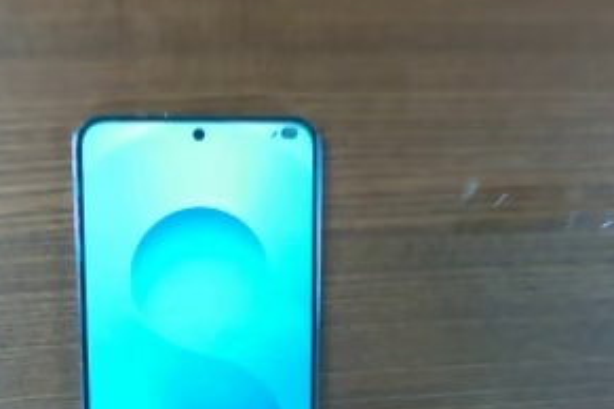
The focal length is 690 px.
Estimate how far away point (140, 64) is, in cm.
19.8
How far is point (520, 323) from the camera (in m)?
0.219
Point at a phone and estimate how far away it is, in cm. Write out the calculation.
Pixel: (199, 188)
Edges: (83, 358), (315, 358)
Size in the image = 315 - 83 = 232 px
Real size ≈ 6.9 cm
Depth = focal length × real size / size in the image = 690 × 6.9 / 232 = 20.5 cm
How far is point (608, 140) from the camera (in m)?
0.215
